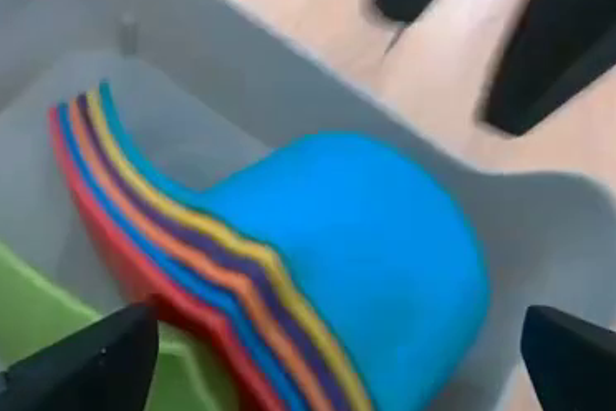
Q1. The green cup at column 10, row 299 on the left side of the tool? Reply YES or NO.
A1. YES

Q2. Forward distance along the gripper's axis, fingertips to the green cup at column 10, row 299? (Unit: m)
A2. 0.031

